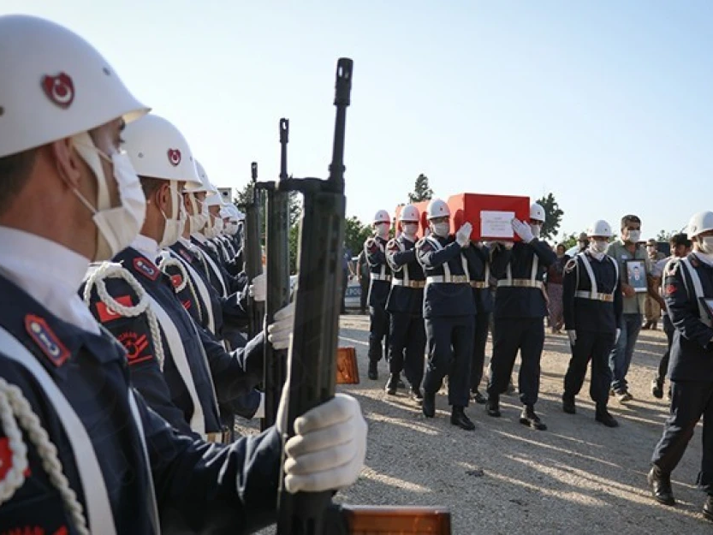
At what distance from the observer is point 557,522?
475 centimetres

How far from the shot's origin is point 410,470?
5.78 metres

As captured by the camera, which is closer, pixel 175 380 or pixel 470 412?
pixel 175 380

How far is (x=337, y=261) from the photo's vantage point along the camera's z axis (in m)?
1.49

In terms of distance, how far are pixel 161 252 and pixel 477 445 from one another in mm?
4075

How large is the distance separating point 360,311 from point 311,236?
1882 centimetres

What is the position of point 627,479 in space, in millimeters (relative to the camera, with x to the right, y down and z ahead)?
(2303, 1802, 5729)

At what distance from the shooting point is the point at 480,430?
704cm

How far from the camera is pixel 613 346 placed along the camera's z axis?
298 inches

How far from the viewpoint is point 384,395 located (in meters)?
8.63

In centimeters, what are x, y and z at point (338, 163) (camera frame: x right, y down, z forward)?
(-4, -23, 149)

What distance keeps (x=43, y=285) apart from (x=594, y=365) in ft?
23.3

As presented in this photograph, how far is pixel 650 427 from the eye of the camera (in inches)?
295

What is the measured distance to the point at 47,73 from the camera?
1377mm

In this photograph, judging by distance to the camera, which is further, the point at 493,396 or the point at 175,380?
the point at 493,396

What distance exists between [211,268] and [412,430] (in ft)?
8.62

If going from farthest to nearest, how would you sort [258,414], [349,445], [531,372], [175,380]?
[531,372]
[258,414]
[175,380]
[349,445]

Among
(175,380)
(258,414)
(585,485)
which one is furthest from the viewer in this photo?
(585,485)

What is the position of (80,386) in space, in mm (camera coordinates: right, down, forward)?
(-540, 233, 1311)

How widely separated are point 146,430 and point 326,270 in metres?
0.63

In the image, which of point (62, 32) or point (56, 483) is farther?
point (62, 32)

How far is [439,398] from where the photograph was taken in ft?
27.9

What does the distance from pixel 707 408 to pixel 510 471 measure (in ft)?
5.44
